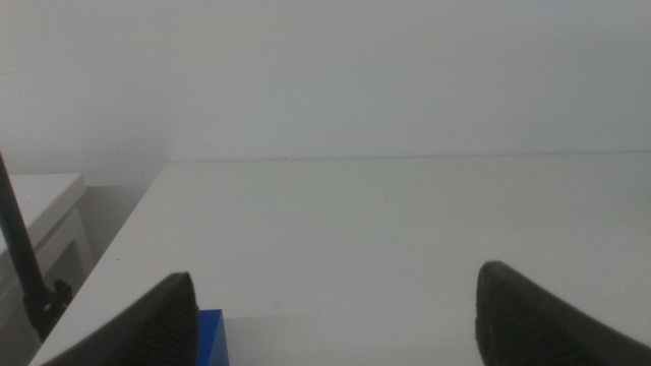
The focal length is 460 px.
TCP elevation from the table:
185 mm
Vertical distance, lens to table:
266 mm
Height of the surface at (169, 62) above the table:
145 mm
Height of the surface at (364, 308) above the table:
0 mm
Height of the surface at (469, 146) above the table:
18 mm
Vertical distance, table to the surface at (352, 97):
92 mm
